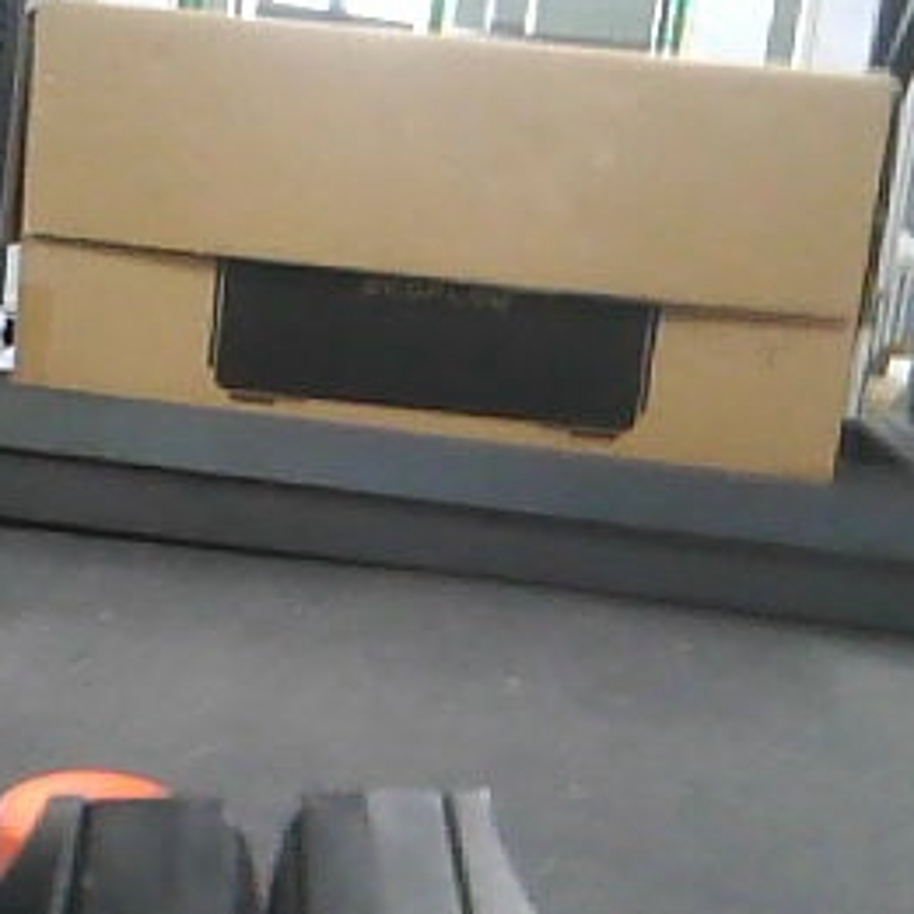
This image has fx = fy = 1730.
Actual length of the brown box at (449, 201), please. Measure in millimetres. Roughly is fine. Answer: 461 millimeters.
What would you say the width of the brown box at (449, 201) is? Measure in millimetres. Roughly is fine. Answer: 214 millimeters.
What depth would a depth sensor at the camera report for the brown box at (449, 201)? Measure in millimetres. Roughly is fine. Answer: 941 millimeters.
